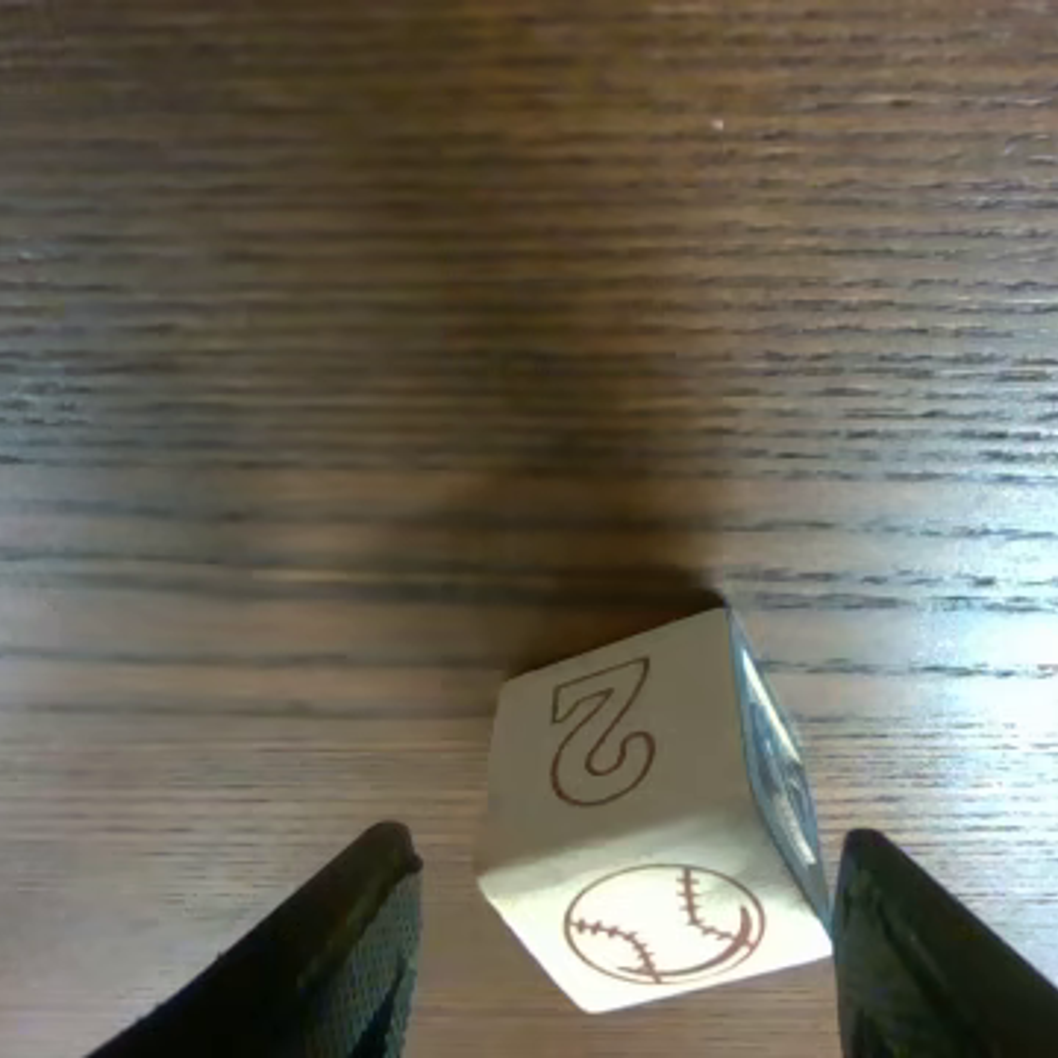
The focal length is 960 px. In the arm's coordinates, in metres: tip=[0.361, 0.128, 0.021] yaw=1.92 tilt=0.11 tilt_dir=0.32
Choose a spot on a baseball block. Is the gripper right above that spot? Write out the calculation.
Baseball block: pixel (645, 839)
Going straight down, the gripper lands at: (618, 875)
Error right in the picture ≈ 0.002 m
Error up in the picture ≈ 0.007 m
Picture right, in the arm's axes = (cos(yaw), sin(yaw)) = (cos(1.92), sin(1.92)) = (-0.342, 0.940)
Picture up, in the arm's axes = (-sin(yaw), cos(yaw)) = (-0.940, -0.342)
Move = error right · picture right + error up · picture up = 0.002 · (-0.342, 0.940) + 0.007 · (-0.940, -0.342) = (-0.007, -0.001) m
New position = tip + move = (0.361, 0.128) + (-0.007, -0.001) = (0.354, 0.127) m
Length of the move = √((-0.007)² + (-0.001)²) = 0.007 m
Lined up (within 0.02 m)? 0.007 < 0.02, so yes
